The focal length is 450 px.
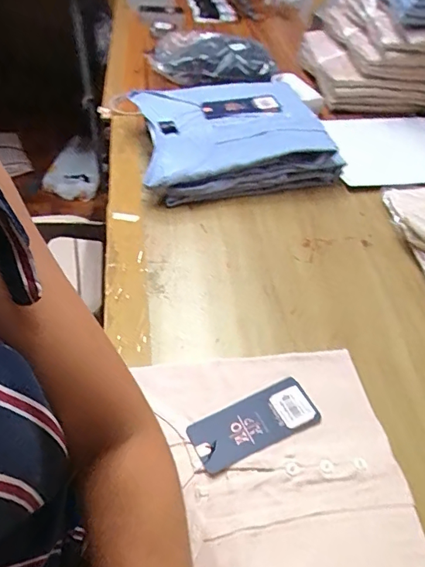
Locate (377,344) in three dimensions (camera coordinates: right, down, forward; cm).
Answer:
(18.2, 6.7, 49.7)

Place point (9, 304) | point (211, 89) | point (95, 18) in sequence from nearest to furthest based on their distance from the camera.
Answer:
point (9, 304) < point (211, 89) < point (95, 18)

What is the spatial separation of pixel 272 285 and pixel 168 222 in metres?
0.167

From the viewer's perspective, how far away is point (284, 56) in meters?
1.076

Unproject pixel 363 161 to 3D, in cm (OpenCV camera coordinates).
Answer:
(30.8, -25.0, 92.1)

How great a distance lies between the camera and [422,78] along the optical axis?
884mm

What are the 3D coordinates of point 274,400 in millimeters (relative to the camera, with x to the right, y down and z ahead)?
(59, 111, 426)

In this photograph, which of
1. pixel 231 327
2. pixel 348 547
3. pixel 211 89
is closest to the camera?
pixel 348 547

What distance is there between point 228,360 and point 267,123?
15.42 inches

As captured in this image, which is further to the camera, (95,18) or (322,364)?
(95,18)

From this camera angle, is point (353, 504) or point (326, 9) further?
point (326, 9)

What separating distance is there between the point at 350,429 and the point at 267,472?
0.092 metres

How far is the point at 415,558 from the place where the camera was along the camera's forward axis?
34.5 cm

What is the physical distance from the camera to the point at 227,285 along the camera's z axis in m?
0.551

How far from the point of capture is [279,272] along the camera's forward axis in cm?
57.8

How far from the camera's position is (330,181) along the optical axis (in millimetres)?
697

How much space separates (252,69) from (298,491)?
0.781 meters

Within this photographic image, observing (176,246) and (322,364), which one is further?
(176,246)

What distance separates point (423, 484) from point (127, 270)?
1.261 feet

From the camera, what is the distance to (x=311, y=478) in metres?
0.383

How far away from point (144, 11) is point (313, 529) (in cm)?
120.8

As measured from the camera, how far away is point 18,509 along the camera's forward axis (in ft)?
0.768

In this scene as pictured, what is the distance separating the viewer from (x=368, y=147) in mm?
875
